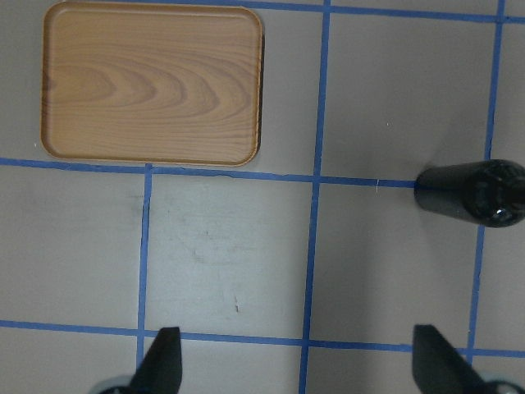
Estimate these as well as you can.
### What side-to-side motion aligns the claw with the near-black wine bottle? (Unit: centimetres)
20.7 cm right

### What's the z-distance of the near-black wine bottle from the camera? (Unit: centimetres)
37.9 cm

### camera view, up or down, to get the fingers pointed at the near-black wine bottle
up

